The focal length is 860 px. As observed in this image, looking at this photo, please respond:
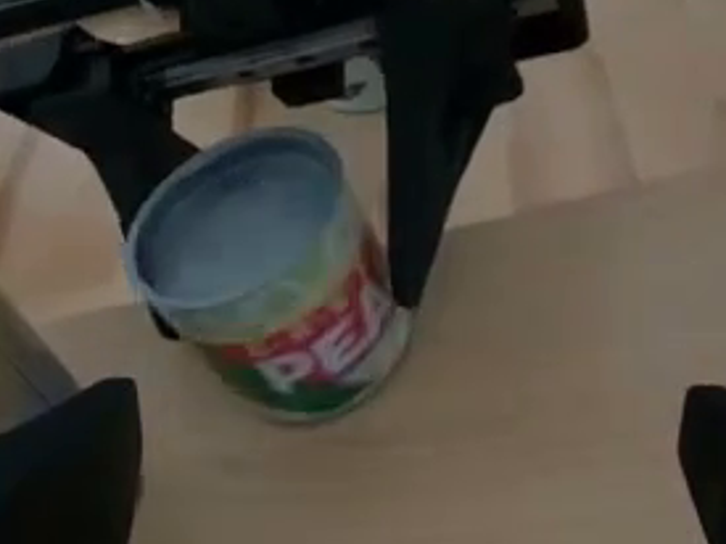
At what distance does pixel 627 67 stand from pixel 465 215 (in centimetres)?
11.9

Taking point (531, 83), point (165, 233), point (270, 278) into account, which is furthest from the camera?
point (531, 83)

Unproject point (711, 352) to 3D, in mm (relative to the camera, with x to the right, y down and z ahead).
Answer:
(98, 23, 241)

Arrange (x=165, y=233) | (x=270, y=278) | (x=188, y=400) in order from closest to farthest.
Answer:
1. (x=270, y=278)
2. (x=165, y=233)
3. (x=188, y=400)

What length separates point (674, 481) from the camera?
0.716ft

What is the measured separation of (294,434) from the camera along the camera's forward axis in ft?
0.842

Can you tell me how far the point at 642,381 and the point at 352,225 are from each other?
0.093 metres

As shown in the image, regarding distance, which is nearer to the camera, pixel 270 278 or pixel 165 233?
pixel 270 278

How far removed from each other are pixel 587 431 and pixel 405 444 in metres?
0.051

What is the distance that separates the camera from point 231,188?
0.795ft

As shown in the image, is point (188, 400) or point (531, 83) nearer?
point (188, 400)

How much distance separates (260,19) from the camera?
0.821 feet

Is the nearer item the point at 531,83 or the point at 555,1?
the point at 555,1

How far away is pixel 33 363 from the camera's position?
0.700 feet

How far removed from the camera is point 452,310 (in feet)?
0.903

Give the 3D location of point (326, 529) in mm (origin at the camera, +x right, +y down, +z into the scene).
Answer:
(-10, 70, 233)

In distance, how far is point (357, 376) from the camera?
0.247 meters

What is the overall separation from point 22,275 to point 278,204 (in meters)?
0.233

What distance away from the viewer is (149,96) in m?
0.271

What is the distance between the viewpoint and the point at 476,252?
28.9cm

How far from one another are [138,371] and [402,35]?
14.4 cm

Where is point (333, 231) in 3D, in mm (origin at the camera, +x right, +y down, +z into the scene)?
(-8, -10, 220)

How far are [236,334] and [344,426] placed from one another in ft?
0.169
